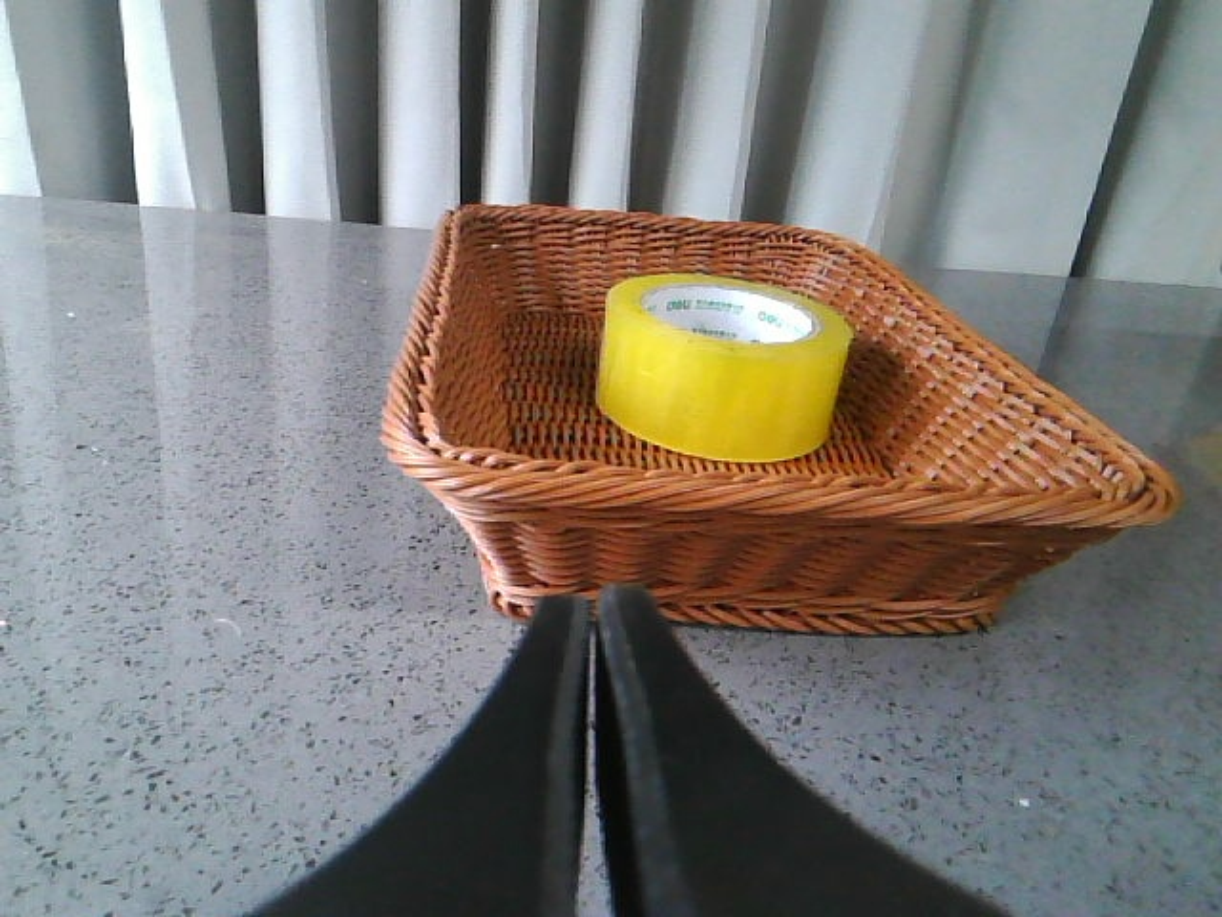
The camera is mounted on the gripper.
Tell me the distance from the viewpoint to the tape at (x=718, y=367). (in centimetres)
38 cm or so.
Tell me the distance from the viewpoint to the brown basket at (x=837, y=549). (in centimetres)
29 cm or so.
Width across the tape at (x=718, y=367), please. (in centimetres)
11 cm
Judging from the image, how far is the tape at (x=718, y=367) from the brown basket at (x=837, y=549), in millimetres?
Looks like 114 mm.
